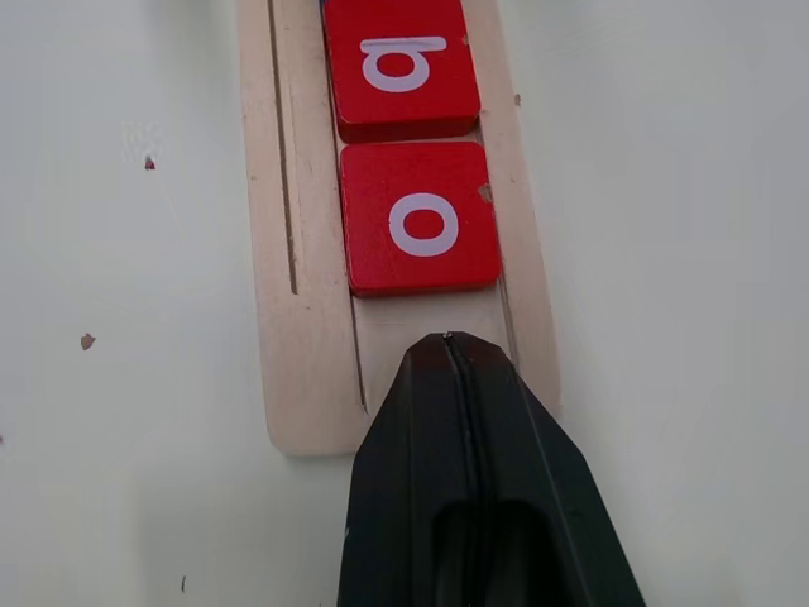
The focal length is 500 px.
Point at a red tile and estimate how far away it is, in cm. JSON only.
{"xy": [420, 228], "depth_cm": 9.9}
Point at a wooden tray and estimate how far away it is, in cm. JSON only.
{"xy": [333, 347], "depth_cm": 9.8}
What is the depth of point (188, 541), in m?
0.095
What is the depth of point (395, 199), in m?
0.100
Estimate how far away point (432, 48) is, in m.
0.105
